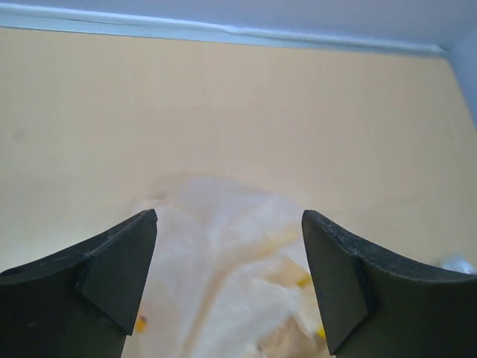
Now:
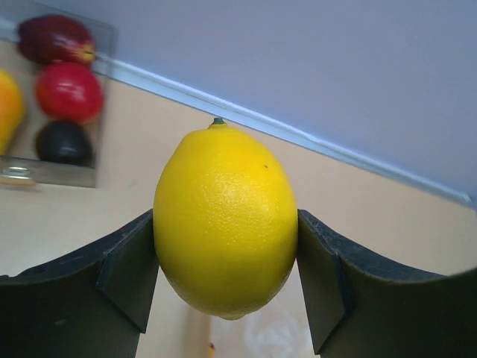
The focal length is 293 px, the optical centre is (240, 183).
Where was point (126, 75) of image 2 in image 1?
out of view
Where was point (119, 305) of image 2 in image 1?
on the gripper
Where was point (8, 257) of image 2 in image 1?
out of view
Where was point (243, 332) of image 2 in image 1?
[190, 252]
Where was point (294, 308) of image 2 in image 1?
[245, 214]
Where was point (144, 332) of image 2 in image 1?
on the gripper
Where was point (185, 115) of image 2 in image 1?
[63, 44]
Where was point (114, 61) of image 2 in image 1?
out of view
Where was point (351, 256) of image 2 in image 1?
on the gripper
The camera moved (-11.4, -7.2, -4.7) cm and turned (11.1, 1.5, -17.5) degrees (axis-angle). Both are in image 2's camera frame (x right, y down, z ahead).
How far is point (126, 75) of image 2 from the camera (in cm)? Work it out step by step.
Match in image 1: out of view, so can't triangulate
Estimated depth ≈ 47.4 cm
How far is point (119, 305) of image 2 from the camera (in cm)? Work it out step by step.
Match in image 1: it moves with the camera, so can't triangulate
Estimated depth ≈ 9.2 cm
